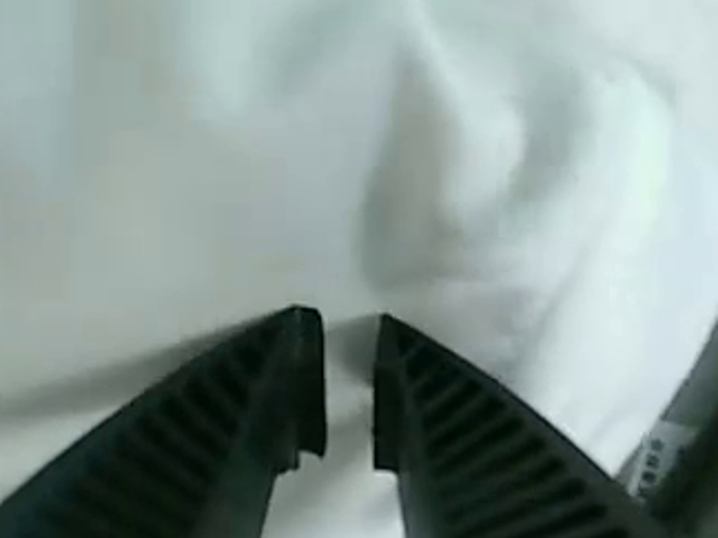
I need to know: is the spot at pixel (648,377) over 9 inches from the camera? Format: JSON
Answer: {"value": false}
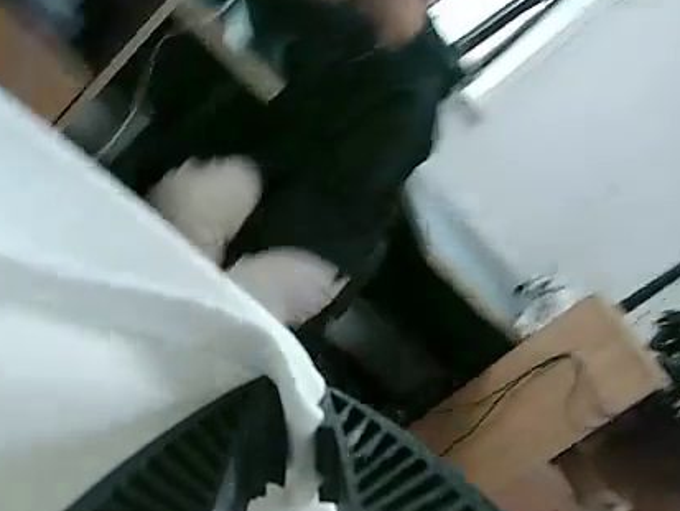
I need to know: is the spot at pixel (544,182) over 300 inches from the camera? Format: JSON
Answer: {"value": false}
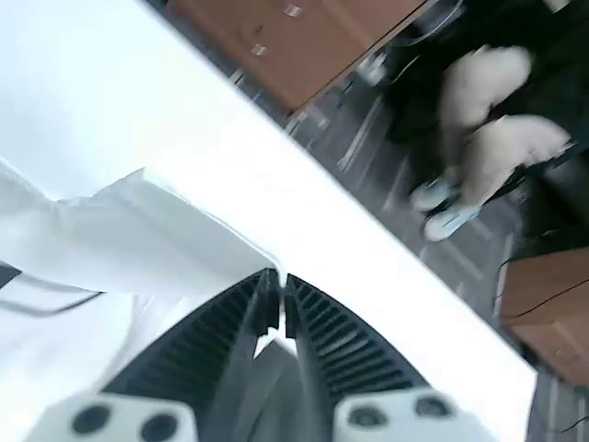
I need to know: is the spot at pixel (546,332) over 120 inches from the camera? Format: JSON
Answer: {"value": false}
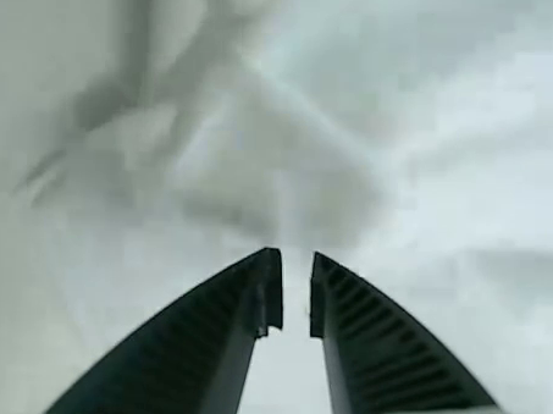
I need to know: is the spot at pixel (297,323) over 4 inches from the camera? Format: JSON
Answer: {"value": true}
